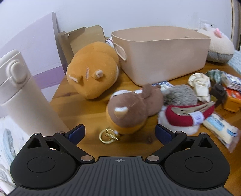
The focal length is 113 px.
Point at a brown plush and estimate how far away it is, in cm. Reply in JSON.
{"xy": [132, 111], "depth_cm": 14.0}
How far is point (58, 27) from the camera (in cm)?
42.7
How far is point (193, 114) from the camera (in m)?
0.14
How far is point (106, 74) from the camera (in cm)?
21.7
